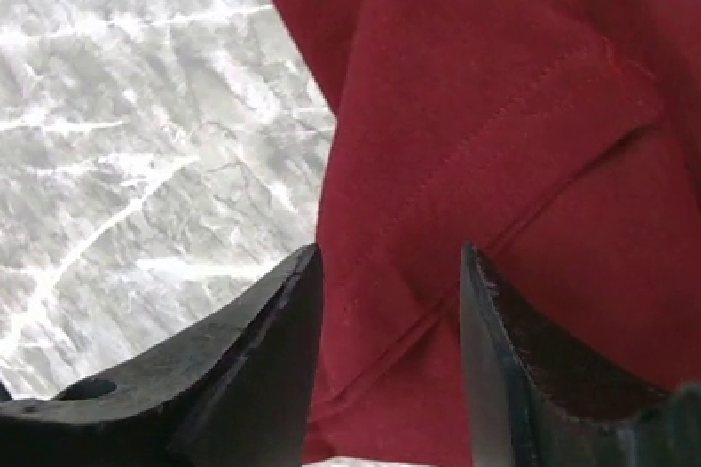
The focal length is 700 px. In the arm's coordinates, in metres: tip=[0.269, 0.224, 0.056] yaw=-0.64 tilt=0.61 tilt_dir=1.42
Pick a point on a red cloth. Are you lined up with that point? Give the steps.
Red cloth: at (625, 11)
Going straight down, the gripper lands at: (422, 223)
Gap right in the picture ≈ 0.042 m
Gap up in the picture ≈ 0.050 m
Picture right, in the arm's axes = (cos(yaw), sin(yaw)) = (cos(-0.64), sin(-0.64)) = (0.802, -0.597)
Picture up, in the arm's axes = (-sin(yaw), cos(yaw)) = (0.597, 0.802)
Move = gap right × picture right + gap up × picture up = 0.042 × (0.802, -0.597) + 0.050 × (0.597, 0.802) = (0.064, 0.015) m
New position = tip + move = (0.269, 0.224) + (0.064, 0.015) = (0.333, 0.239) m
Distance to move = √(0.064² + 0.015²) = 0.066 m
Lined up (within 0.02 m)? 0.066 ≥ 0.02, so no
